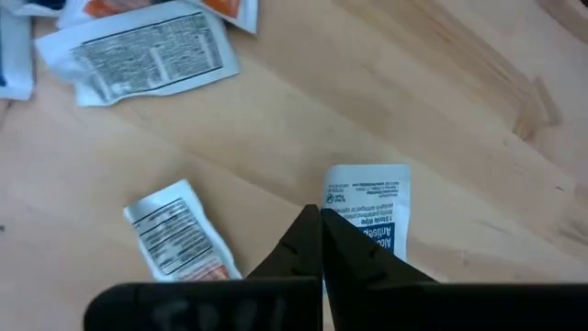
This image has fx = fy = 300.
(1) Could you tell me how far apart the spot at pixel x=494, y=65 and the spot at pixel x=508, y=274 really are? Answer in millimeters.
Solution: 118
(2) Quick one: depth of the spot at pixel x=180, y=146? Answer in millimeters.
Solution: 119
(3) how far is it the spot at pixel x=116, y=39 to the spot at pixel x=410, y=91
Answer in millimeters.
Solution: 129
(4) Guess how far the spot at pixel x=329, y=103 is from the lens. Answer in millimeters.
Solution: 137
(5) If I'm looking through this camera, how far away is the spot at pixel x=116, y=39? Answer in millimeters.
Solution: 102
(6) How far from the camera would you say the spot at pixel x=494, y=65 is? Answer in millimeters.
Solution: 164
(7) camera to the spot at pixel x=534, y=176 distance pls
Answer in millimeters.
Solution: 173
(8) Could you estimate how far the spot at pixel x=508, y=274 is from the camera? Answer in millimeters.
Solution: 168
